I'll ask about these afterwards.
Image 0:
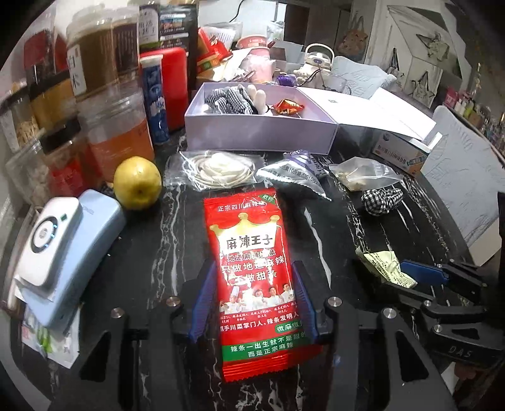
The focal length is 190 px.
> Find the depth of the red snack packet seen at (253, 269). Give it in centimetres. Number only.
11.6
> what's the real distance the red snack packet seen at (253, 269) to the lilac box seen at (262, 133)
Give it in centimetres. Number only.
20.2
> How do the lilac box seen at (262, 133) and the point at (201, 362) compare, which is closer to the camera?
point at (201, 362)
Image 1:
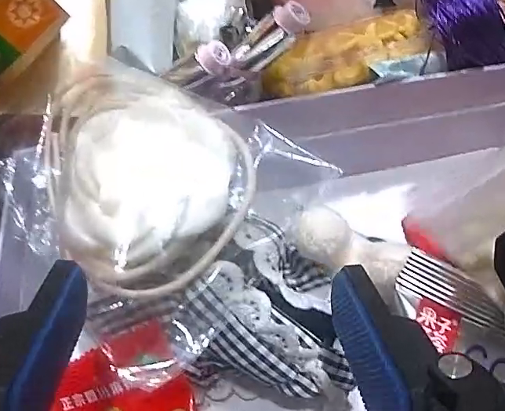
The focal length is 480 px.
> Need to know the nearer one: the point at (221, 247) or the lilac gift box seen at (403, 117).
point at (221, 247)
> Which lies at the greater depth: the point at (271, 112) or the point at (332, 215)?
point at (271, 112)
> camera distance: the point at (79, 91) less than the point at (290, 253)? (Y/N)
N
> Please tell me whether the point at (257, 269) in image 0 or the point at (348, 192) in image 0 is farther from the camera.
point at (348, 192) in image 0
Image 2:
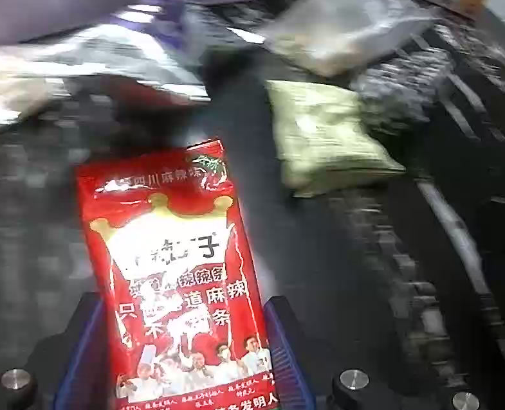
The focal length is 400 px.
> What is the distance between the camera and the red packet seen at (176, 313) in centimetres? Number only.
12.4
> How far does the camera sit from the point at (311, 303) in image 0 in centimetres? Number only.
7.7
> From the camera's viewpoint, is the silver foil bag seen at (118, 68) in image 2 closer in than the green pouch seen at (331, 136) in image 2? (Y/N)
Y
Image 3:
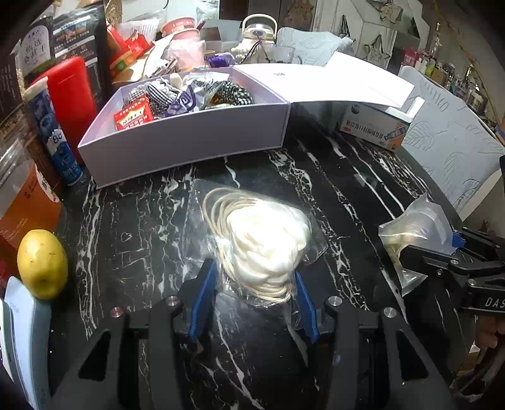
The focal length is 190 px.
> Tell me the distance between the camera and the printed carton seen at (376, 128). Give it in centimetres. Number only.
24.4
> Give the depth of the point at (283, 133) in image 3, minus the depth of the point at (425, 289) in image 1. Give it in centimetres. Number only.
7.7
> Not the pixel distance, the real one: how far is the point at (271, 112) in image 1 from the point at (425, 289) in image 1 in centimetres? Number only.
8.5
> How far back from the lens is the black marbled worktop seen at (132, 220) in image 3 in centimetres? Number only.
14.7
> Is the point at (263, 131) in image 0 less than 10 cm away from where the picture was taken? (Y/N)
N
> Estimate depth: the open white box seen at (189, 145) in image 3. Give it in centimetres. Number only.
17.6
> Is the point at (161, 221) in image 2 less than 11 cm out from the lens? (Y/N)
N
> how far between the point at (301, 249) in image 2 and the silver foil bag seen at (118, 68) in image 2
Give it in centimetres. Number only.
9.2
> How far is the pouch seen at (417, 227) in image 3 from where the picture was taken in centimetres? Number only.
11.1
